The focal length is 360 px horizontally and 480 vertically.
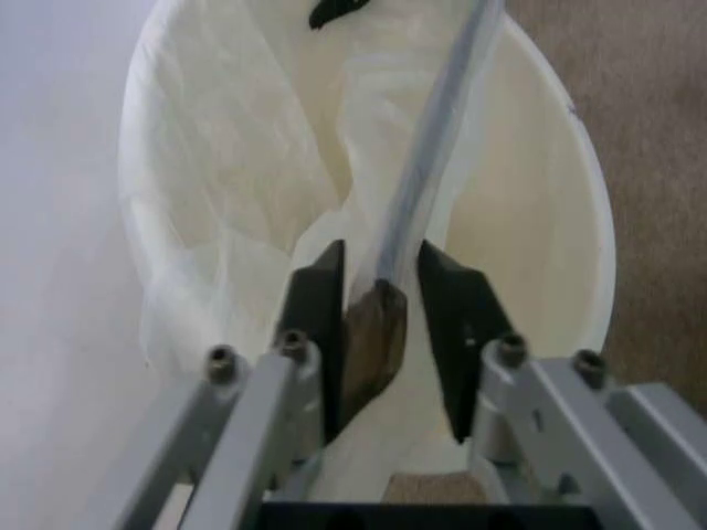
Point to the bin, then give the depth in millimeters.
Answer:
[574,221], 221 millimeters

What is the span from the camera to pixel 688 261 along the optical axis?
40.9 centimetres

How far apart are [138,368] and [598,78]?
73.4cm

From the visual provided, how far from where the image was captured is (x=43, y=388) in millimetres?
343

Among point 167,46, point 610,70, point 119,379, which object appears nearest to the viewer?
point 167,46

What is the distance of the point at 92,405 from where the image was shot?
14.87 inches

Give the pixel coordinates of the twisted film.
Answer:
(425,167)

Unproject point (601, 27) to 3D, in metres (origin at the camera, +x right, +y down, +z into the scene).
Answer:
(0.434, -0.314, 0.620)

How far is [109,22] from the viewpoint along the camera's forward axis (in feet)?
1.22

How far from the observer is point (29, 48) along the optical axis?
0.32 m

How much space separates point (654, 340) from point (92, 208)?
605mm

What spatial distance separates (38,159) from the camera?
0.33 m

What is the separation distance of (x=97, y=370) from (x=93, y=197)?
0.14m

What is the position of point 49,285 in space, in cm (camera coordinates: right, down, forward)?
(-28.8, 1.2, 34.1)

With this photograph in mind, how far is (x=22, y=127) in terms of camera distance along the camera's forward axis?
0.32 m

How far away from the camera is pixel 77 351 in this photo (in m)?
0.36

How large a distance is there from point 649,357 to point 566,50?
44.2 centimetres

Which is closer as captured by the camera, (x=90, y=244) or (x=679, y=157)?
(x=90, y=244)

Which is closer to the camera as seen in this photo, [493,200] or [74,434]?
[493,200]
